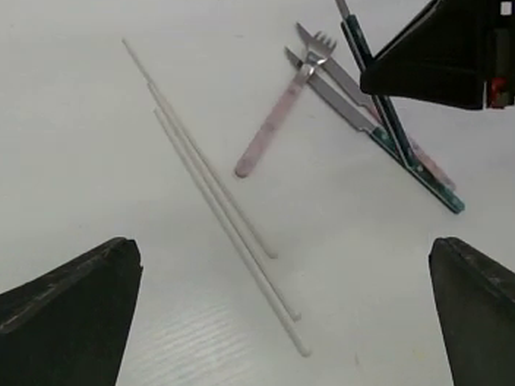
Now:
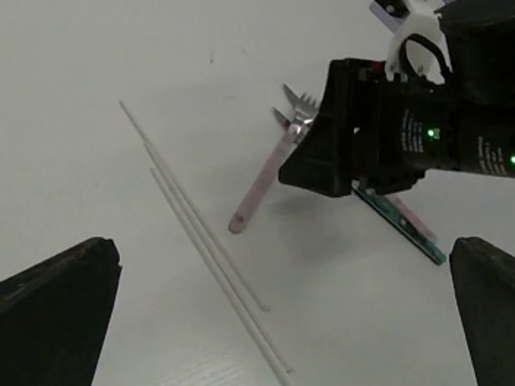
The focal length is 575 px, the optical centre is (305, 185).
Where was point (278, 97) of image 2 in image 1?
[291, 35]
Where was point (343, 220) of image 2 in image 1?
[357, 165]
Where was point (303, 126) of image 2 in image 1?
[316, 66]
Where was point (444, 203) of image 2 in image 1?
[464, 150]
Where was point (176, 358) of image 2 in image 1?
[178, 305]
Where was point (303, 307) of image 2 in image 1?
[312, 255]
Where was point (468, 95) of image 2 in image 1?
moved
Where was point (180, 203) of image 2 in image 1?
[185, 146]
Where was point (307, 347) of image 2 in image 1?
[315, 295]
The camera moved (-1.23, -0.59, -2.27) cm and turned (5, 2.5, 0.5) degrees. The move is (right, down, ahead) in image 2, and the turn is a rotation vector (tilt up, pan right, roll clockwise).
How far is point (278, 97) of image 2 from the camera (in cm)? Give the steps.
Same point in image 1: (291, 35)
Lens distortion: small
Without the rotation = (291, 35) rotated by (-5, -2.5, -0.5) degrees = (265, 88)
Parallax in x = 265 - 278 = -13 px
Pixels from centre = 265 - 305 = -40 px
Depth = (focal length * move right - pixels from centre * move ahead) / parallax = (575 * (-1.23) - (-40) * (-2.27)) / (-13) = (-707.25 - 90.8) / (-13) = -798.05 / (-13) = 61.4 cm
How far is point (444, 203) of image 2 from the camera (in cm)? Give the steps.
Same point in image 1: (464, 150)
Lens distortion: small
Without the rotation = (464, 150) rotated by (-5, -2.5, -0.5) degrees = (437, 199)
Parallax in x = 437 - 444 = -7 px, too small to triangulate
Estimated depth ~ 62.6 cm
